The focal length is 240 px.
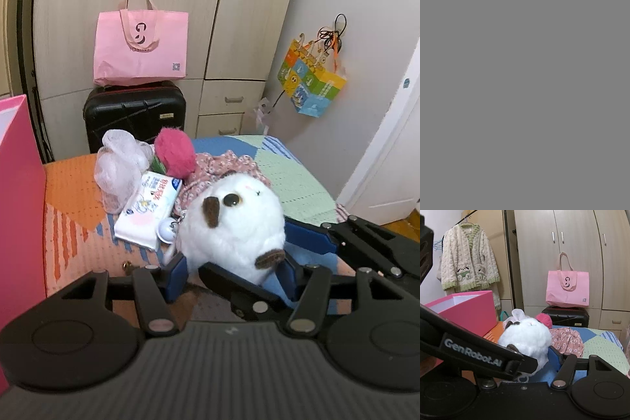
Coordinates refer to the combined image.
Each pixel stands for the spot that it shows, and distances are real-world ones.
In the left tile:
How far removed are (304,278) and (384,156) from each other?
2.803 feet

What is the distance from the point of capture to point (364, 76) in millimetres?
566

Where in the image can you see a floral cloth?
(218, 171)

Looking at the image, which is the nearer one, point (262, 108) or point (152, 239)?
point (152, 239)

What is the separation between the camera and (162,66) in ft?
2.21

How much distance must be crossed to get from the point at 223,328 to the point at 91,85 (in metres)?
0.95

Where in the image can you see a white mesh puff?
(121, 164)

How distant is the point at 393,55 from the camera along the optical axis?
44.0 cm

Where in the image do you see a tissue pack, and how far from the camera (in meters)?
[150,207], 0.212 meters

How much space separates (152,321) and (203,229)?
74mm

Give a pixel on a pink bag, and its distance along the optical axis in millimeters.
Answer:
[141,45], 615 millimeters

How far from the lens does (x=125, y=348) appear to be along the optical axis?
0.05 metres

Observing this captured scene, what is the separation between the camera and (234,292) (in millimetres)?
117

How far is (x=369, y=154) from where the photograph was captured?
2.181 feet

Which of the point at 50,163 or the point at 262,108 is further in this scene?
the point at 262,108

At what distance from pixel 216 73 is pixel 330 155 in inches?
23.14

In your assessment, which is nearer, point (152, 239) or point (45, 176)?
point (152, 239)

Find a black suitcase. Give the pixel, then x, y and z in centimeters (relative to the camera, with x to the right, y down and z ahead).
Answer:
[134, 113], at (-24.2, -29.9, 69.2)

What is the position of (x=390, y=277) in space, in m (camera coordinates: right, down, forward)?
(0.104, 0.041, 0.107)

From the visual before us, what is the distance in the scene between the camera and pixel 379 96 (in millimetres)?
540

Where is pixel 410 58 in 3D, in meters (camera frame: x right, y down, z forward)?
(0.555, -0.425, 0.394)

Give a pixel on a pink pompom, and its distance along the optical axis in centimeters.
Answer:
(174,153), 23.0 centimeters

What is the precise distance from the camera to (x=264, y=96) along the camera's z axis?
1.11 meters
